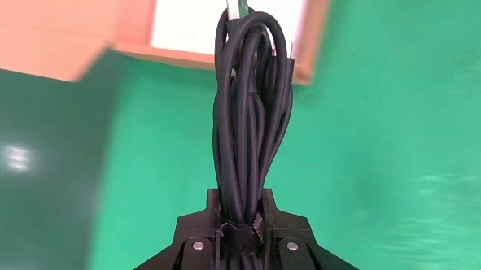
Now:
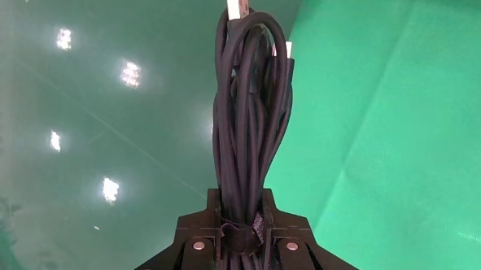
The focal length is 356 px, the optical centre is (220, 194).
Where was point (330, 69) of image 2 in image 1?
[149, 153]
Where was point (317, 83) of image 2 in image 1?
[141, 167]
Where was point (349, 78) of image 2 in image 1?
[168, 160]
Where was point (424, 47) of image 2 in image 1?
hidden
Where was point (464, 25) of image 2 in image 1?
hidden
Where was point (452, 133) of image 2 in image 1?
hidden
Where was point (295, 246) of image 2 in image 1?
on the gripper
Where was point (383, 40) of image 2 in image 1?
[189, 123]
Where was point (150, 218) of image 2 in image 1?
out of view
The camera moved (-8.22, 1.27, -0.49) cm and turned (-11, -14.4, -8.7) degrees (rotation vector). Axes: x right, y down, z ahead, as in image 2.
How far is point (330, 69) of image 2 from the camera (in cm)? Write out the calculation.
In image 1: (149, 153)
Lens distortion: small
With the camera's turn undone = (149, 153) rotated by (11, 14.4, 8.7) degrees = (251, 79)
Shift in x = 251 − 330 = -79 px
Pixels from centre = 251 − 220 = 31 px
Depth = (focal length × move right − pixels from centre × move ahead) / shift = (356 × (-8.22) − 31 × (-0.49)) / (-79) = (-2926.32 − (-15.19)) / (-79) = -2911.13 / (-79) = 36.8 cm
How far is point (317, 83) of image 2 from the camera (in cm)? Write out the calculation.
In image 1: (141, 167)
Lens distortion: small
With the camera's turn undone = (141, 167) rotated by (11, 14.4, 8.7) degrees = (241, 93)
Shift in x = 241 − 317 = -76 px
Pixels from centre = 241 − 220 = 21 px
Depth = (focal length × move right − pixels from centre × move ahead) / shift = (356 × (-8.22) − 21 × (-0.49)) / (-76) = (-2926.32 − (-10.29)) / (-76) = -2916.03 / (-76) = 38.4 cm
